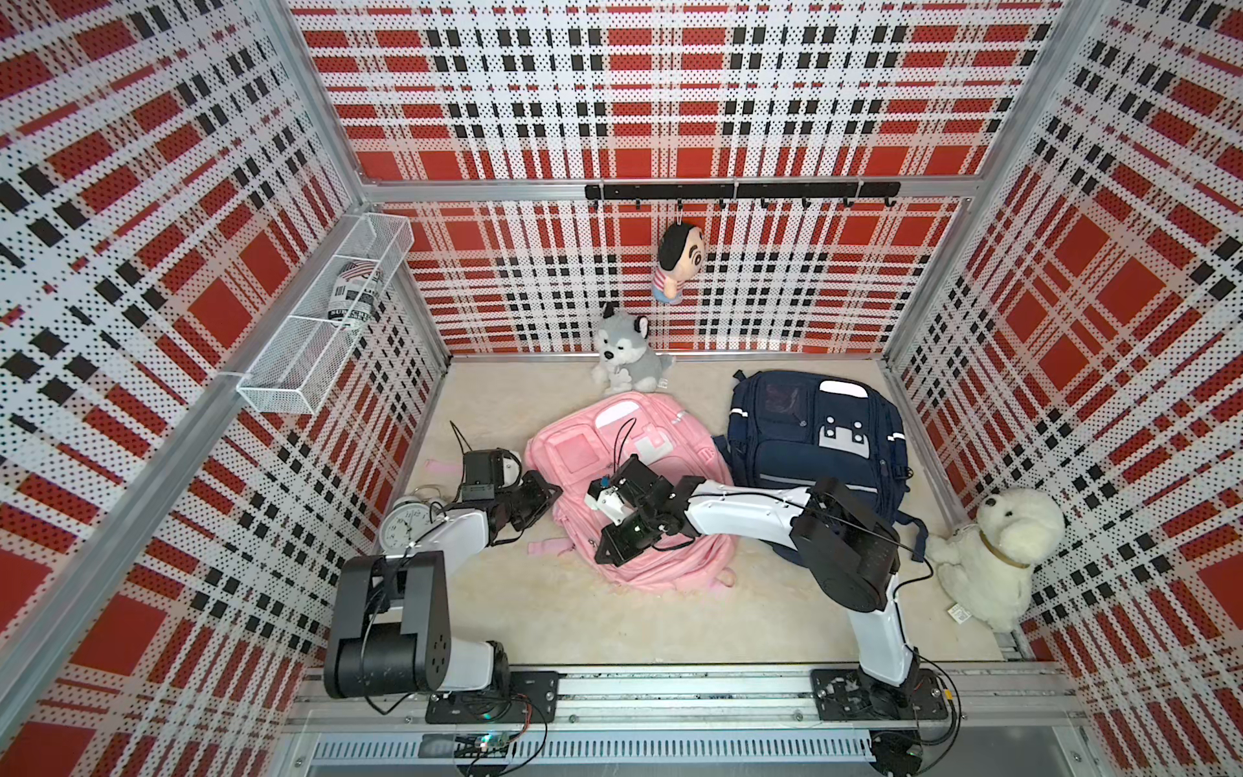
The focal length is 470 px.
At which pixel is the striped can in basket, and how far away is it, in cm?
(353, 296), 75.0 cm
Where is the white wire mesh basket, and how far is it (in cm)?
(294, 370), 70.0 cm
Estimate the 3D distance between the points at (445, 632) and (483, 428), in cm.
67.0
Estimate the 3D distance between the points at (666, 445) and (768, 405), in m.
0.26
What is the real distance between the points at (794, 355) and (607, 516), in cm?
74.0
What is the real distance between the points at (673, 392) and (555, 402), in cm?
28.6
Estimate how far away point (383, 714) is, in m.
0.43
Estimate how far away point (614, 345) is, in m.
1.02
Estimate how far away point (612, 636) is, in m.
0.82
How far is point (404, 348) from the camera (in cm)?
110.7
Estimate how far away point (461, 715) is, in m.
0.73
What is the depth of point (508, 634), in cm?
81.5
